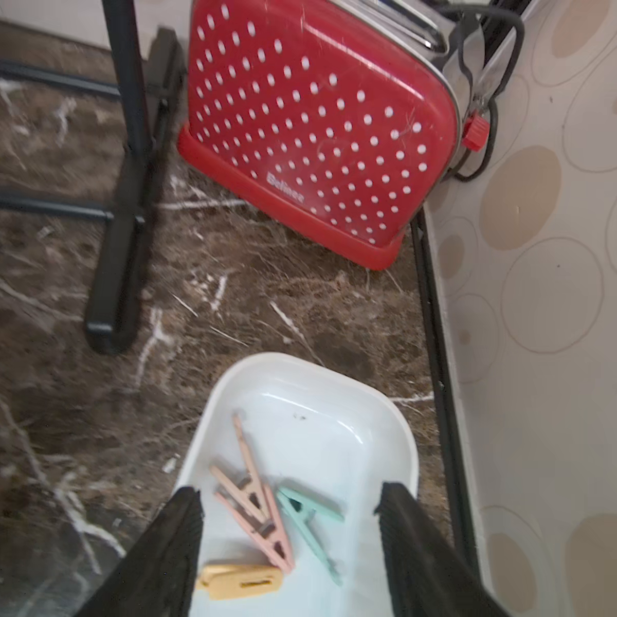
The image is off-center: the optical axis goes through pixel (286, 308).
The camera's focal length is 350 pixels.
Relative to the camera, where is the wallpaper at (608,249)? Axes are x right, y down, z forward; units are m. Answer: [0.263, -0.044, 0.284]
